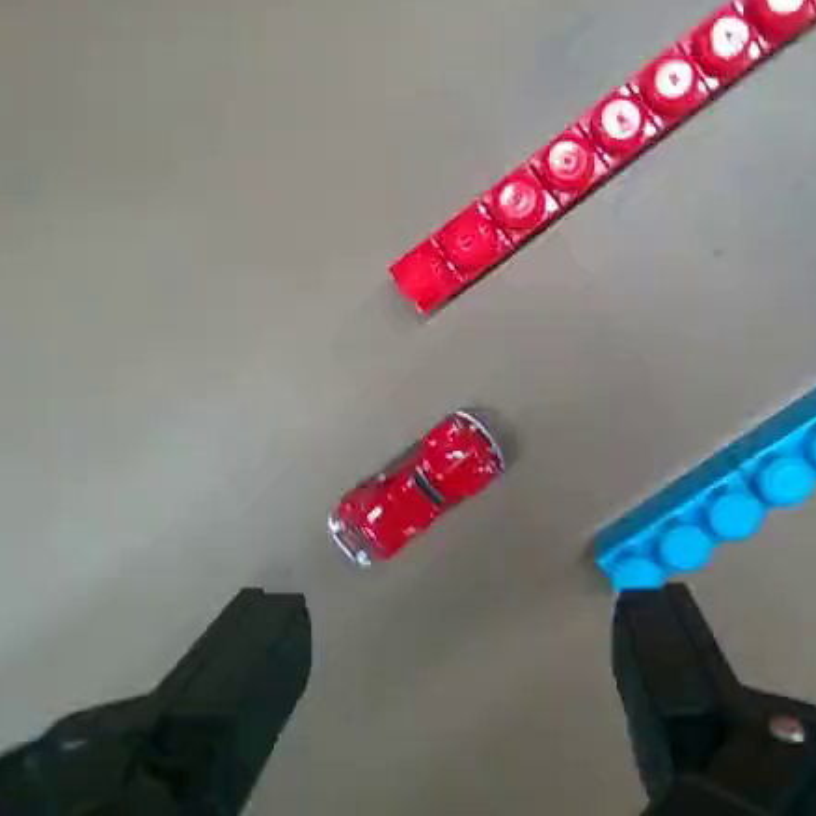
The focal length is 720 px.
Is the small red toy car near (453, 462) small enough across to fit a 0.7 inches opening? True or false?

false

